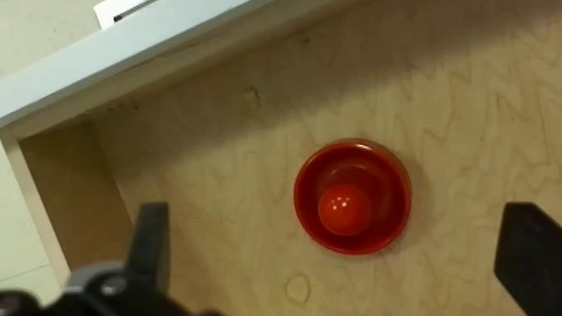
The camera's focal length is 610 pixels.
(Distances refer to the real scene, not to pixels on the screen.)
<question>The spot at column 321, row 174 and the spot at column 429, row 161: distance? Use a full sentence.</question>
<answer>The spot at column 321, row 174 and the spot at column 429, row 161 sit about 2.7 in from each other.</answer>
<question>how far past the spot at column 110, row 273 is the spot at column 269, row 76, depth-wise
Use a full sentence.</question>
<answer>The extra depth of the spot at column 269, row 76 over the spot at column 110, row 273 is 11.8 in.</answer>
<question>Which sits in front relative to the camera, the spot at column 321, row 174 or the spot at column 242, row 12? Use a full sentence.</question>
<answer>When the spot at column 321, row 174 and the spot at column 242, row 12 are compared by distance to the camera, the closer is the spot at column 242, row 12.</answer>
